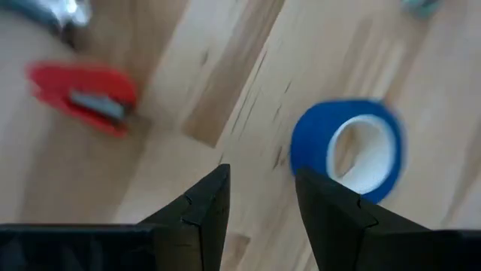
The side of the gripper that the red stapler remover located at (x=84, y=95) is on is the left.
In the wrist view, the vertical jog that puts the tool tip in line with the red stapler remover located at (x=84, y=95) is 37 mm up.
